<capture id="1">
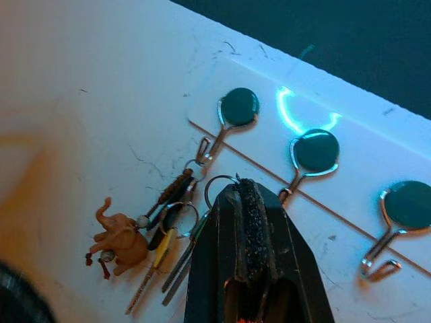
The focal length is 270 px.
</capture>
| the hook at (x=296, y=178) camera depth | 5.0 in |
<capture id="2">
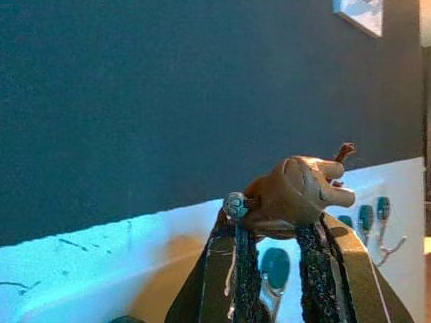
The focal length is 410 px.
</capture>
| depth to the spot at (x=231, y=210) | 3.9 in |
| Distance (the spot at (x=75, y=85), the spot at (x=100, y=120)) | 0.5 in |
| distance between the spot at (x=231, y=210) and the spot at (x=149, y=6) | 3.4 in |
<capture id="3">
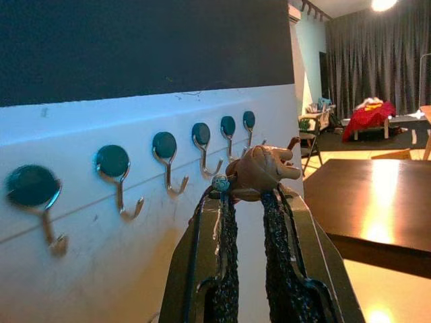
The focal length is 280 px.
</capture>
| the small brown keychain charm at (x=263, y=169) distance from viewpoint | 3.8 in |
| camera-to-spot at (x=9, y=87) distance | 4.1 in |
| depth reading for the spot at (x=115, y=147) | 5.4 in |
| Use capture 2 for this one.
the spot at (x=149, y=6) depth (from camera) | 5.8 in |
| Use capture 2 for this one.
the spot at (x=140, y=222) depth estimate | 5.3 in |
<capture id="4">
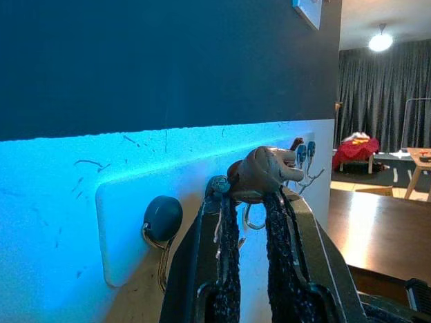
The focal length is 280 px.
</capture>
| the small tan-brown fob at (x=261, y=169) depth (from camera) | 3.8 in |
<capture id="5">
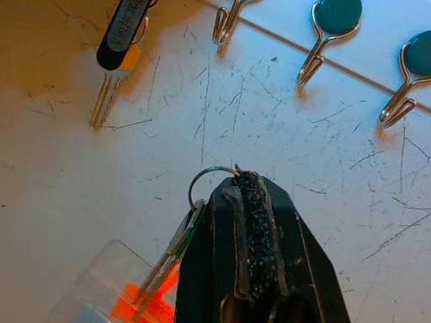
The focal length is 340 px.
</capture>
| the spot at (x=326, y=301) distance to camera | 2.7 in |
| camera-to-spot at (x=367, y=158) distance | 6.7 in |
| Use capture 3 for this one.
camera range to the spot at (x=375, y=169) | 41.1 in |
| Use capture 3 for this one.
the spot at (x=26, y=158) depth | 4.2 in |
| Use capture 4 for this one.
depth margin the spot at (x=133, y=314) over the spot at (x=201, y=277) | 1.2 in |
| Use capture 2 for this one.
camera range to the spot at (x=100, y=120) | 5.0 in |
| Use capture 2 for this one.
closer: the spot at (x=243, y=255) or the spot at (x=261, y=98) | the spot at (x=243, y=255) |
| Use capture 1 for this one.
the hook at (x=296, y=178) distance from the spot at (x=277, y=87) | 1.9 in |
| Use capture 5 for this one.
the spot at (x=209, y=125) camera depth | 6.9 in |
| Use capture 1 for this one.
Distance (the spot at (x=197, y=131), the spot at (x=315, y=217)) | 2.9 in |
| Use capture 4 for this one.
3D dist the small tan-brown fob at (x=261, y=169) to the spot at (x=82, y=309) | 2.7 in |
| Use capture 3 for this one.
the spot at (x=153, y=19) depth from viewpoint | 6.6 in |
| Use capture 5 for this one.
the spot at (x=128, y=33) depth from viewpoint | 6.4 in |
